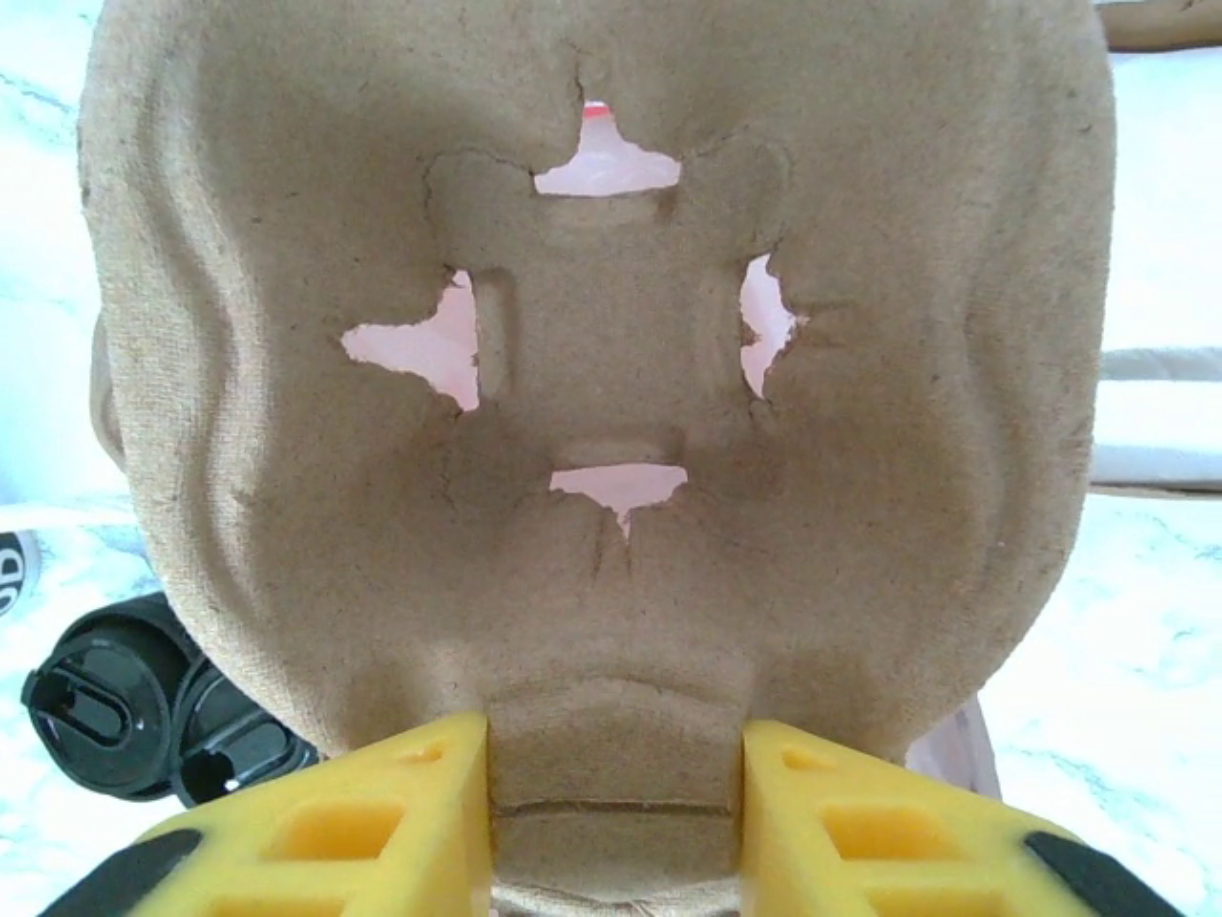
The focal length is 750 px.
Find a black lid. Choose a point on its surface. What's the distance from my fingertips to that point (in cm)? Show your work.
Where the fingertips would meet: at (615, 754), depth ≈ 9.3 cm
Black lid: at (100, 698), depth ≈ 31.7 cm
Ahead = object depth − fingertip depth = 31.7 − 9.3 = 22.4 cm
Right of the fingertips ≈ -21.8 cm
Down from the fingertips ≈ 6.3 cm
Straight-line distance = √(ahead² + right² + down²) = √(22.4² + (-21.8)² + 6.3²) = 31.9 cm
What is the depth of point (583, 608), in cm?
9.1
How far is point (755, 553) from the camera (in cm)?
9.7
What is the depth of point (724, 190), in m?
0.092
